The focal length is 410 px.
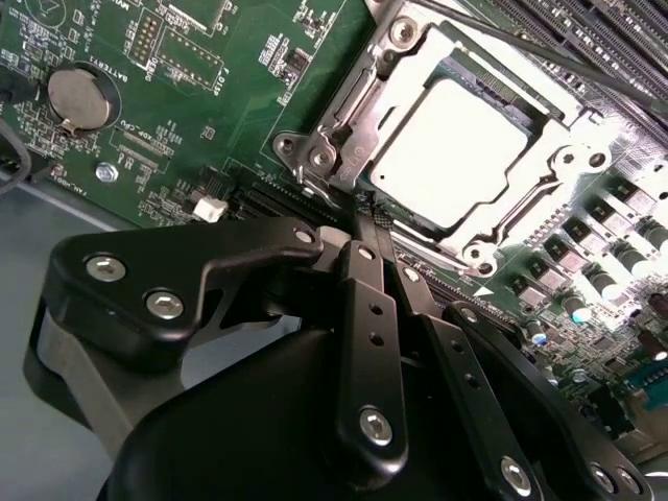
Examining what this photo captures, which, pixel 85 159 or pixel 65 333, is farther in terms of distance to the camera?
pixel 85 159

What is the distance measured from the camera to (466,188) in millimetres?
145

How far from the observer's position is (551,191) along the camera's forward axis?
0.480ft

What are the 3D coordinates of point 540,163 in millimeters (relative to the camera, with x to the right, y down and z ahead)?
(70, -29, 139)

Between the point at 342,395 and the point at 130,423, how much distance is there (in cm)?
3.2

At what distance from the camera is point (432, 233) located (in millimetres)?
159

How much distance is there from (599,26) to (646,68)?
2.1 centimetres

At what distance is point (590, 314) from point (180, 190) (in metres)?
0.18

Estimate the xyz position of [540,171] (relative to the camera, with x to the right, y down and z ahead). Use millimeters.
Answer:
(72, -27, 142)

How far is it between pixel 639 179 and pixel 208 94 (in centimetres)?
15.5

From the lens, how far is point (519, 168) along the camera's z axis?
14.0 centimetres

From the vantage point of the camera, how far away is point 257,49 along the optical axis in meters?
0.13

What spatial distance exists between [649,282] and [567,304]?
3.4 cm

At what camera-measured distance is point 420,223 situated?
158 mm

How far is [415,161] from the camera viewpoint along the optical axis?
5.50 inches

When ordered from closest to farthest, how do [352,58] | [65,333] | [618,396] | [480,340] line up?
[65,333] < [480,340] < [352,58] < [618,396]

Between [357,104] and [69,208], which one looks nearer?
[357,104]

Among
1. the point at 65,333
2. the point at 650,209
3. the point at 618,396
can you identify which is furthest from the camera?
the point at 618,396

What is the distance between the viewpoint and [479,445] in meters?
0.07

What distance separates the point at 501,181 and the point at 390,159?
40 mm

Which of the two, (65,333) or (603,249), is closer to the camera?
(65,333)

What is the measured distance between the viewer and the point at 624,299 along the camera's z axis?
17.5 cm

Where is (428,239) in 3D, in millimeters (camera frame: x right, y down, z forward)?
(37, -3, 159)
